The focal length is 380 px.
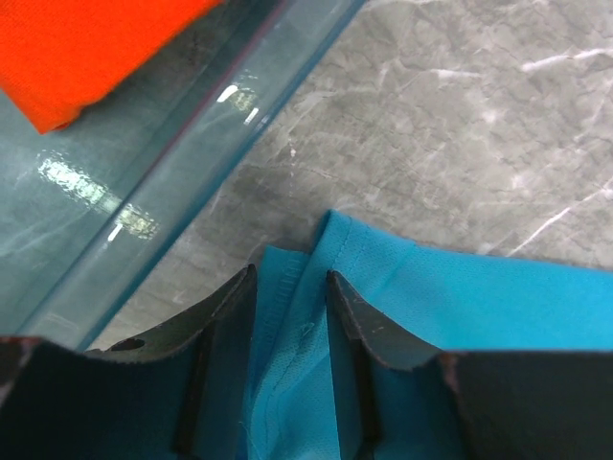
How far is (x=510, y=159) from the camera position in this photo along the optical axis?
182mm

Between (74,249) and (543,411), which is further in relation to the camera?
(74,249)

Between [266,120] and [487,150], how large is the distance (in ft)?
0.347

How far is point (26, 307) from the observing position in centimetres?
14.9

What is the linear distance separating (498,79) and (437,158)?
0.150 ft

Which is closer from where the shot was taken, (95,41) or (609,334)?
(95,41)

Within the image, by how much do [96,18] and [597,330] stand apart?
0.271m

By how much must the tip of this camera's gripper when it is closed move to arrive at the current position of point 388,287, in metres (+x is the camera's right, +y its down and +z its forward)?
(0.045, 0.008, 0.027)

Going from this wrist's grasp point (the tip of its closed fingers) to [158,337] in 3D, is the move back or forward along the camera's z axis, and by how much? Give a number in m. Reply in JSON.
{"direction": "back", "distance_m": 0.070}

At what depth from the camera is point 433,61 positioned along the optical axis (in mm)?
162

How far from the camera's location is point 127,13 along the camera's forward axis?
0.090m

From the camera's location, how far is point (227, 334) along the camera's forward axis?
0.098 meters

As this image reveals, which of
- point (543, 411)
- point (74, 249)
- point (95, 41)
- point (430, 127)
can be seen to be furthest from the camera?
point (430, 127)

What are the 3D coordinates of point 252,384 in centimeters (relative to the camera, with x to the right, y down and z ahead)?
(-2.4, 7.0, 17.1)

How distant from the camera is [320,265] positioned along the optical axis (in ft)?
0.543

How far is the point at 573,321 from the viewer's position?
206 millimetres

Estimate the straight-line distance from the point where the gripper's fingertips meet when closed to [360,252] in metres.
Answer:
0.038

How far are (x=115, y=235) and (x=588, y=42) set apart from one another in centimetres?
23.0

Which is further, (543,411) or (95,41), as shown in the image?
(95,41)

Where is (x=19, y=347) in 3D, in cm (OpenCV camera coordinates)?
(-2.6, 1.0, 3.4)

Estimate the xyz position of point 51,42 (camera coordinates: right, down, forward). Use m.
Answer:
(-0.066, -0.049, 0.097)

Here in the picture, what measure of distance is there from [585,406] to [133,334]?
16.6cm

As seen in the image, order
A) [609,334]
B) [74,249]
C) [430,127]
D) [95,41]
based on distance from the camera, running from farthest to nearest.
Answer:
1. [609,334]
2. [430,127]
3. [74,249]
4. [95,41]

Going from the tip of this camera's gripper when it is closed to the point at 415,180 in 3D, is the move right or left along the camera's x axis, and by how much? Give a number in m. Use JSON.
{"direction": "right", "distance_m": 0.057}

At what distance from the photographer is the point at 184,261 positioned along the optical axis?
0.521ft

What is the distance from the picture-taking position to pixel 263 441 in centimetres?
17.6

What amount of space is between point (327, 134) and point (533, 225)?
12.1 cm
